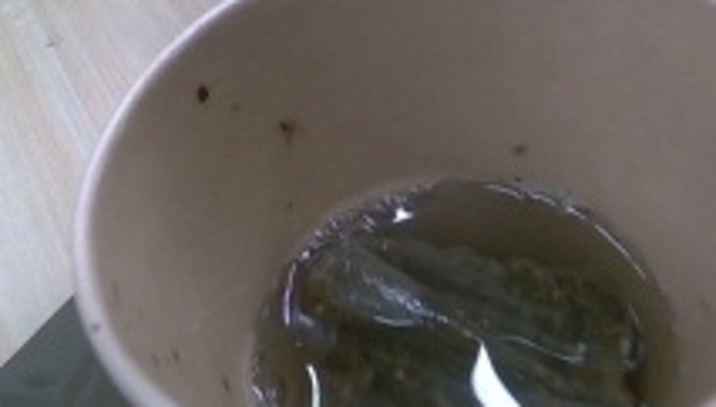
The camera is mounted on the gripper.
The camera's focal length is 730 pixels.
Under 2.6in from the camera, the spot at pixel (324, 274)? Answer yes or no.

no

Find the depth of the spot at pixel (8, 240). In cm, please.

about 19.0cm

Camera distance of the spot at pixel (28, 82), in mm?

about 233mm

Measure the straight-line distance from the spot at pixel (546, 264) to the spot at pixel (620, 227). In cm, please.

about 1.1cm

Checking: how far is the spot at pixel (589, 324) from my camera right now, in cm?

about 9.1cm

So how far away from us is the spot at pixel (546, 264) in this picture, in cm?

about 9.6cm

